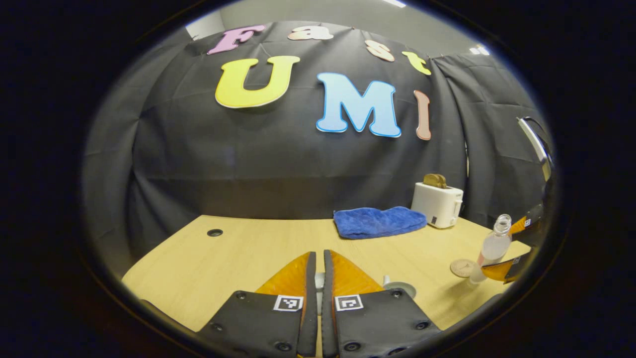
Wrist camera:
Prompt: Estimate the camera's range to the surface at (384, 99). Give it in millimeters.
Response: about 562 millimeters

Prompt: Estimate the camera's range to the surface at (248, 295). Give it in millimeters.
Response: about 59 millimeters

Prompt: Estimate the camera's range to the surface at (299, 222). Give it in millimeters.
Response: about 589 millimeters

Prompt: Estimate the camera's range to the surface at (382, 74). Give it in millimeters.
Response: about 553 millimeters

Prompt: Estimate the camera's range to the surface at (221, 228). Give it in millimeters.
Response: about 464 millimeters

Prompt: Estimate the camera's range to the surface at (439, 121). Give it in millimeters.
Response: about 632 millimeters

